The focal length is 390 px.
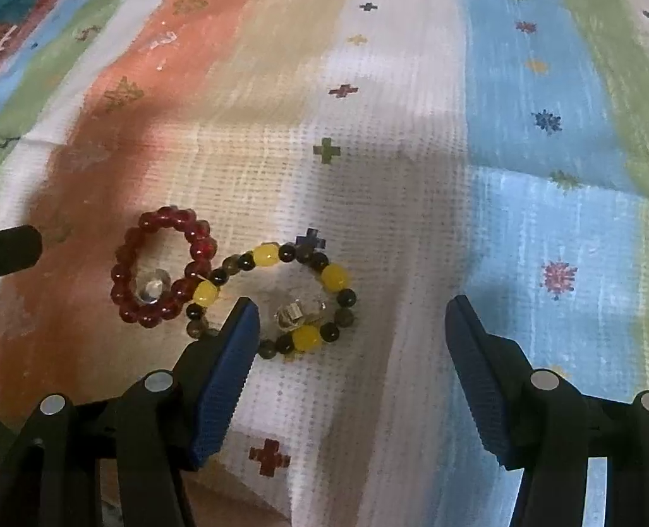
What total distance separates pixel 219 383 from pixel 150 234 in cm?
16.3

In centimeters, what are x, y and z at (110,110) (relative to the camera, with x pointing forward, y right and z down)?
(26.6, -17.9, -11.7)

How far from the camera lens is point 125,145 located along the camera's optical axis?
0.250 m

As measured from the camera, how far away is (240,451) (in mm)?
173

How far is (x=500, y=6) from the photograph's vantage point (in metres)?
0.264

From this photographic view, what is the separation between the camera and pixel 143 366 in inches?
7.60

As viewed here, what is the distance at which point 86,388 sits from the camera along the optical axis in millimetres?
190

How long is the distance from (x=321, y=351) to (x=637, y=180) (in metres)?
0.223

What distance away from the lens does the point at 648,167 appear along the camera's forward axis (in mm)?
191

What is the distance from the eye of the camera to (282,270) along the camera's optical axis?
203mm

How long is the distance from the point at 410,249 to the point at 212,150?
140 millimetres

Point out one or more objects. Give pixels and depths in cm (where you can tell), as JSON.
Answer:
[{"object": "yellow-and-dark bracelet", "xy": [277, 297]}, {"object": "red bracelet", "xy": [164, 266]}, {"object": "striped cloth", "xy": [523, 114], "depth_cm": 21.9}]

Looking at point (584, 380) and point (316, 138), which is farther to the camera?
point (316, 138)

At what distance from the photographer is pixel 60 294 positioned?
208 millimetres

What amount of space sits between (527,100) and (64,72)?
1.421 ft

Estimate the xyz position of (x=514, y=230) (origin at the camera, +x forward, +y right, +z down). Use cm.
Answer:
(18.6, 9.9, -1.5)

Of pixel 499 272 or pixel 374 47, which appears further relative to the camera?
pixel 374 47

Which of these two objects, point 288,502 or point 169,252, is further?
point 169,252
